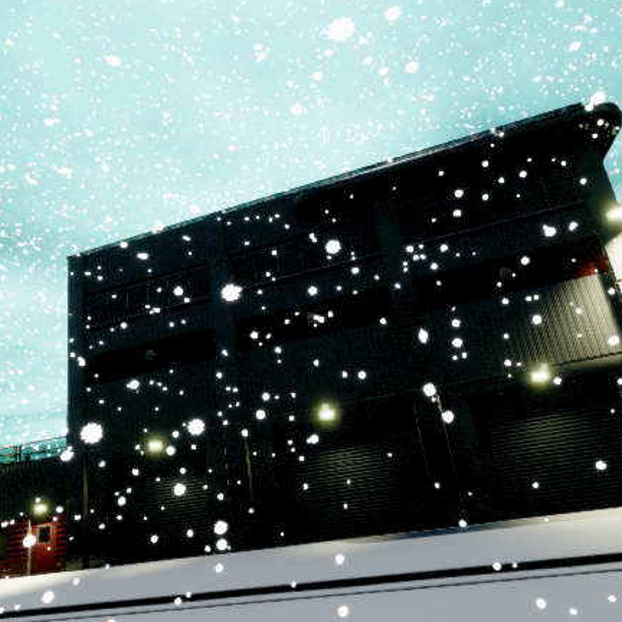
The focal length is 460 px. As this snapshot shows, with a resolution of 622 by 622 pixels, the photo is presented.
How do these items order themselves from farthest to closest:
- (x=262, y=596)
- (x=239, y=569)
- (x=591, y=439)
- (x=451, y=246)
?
(x=451, y=246) > (x=591, y=439) > (x=239, y=569) > (x=262, y=596)

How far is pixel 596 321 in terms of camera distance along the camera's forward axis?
16487 millimetres

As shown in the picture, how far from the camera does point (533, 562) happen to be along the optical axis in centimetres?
1069

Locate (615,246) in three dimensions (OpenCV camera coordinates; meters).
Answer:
(11.19, -2.35, 16.73)

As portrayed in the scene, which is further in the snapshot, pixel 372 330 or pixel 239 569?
pixel 372 330

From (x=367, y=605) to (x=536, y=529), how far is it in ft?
21.3

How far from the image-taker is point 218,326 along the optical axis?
20782 mm

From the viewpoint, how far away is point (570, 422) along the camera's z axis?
639 inches

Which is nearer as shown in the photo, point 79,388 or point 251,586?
point 251,586

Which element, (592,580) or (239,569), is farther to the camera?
(239,569)

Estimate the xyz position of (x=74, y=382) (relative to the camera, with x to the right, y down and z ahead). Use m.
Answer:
(-11.37, 3.43, 22.33)

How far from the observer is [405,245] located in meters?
19.3

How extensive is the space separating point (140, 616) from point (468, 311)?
14615 millimetres

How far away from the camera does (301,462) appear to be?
1872 cm

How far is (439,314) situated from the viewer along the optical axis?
59.8 ft

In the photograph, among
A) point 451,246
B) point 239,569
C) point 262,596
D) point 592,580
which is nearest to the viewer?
point 592,580

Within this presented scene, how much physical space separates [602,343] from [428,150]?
10.4 m

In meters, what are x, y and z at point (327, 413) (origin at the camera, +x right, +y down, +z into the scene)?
(0.67, 4.12, 18.39)

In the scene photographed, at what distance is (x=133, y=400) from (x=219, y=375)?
34.3 ft

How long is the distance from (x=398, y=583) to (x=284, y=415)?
8.56 m

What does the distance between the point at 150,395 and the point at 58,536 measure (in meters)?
7.43

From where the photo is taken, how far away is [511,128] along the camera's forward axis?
1786cm

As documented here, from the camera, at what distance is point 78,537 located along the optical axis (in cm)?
2025
